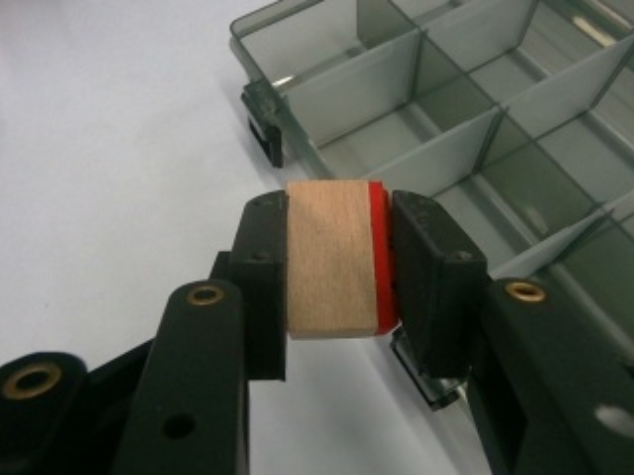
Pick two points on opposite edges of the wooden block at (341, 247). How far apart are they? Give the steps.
True span ≈ 3.5 cm
Edge pixels: (341, 181), (341, 335)
Apparent span = 335 − 181 = 154 px
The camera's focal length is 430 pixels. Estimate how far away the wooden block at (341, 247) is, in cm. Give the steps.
Depth = focal length × true span / apparent span = 430 × 3.5 / 154 = 9.8 cm
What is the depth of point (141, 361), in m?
0.069
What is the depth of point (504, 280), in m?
0.074
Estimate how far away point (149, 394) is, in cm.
5.2
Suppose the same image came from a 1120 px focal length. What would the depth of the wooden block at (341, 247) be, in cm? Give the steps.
Depth = focal length × true span / apparent span = 1120 × 3.5 / 154 = 25.5 cm
